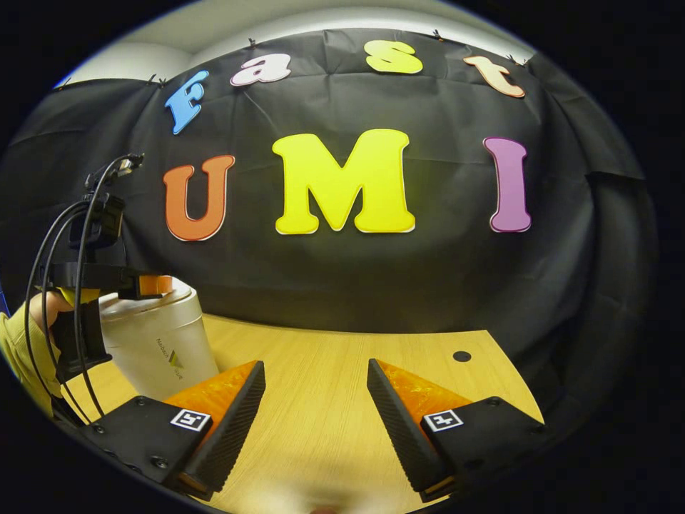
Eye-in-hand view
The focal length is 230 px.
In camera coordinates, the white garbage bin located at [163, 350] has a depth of 9.4 inches.
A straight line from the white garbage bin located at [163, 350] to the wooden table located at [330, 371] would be 15.1 inches long.
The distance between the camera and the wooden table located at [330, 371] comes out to 19.2 inches.
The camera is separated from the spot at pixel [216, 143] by 22.7 inches.
